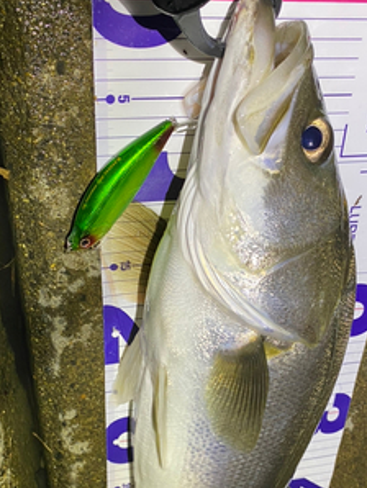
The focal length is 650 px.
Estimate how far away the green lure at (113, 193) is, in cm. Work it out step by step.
Endpoints: (164, 120), (73, 251)
Actual size: about 10.8 cm
Apparent size = sqrt((164 - 73)^2 + (251 - 120)^2) = 160 px
Depth = focal length * actual size / apparent size = 650 * 10.8 / 160 = 43.9 cm
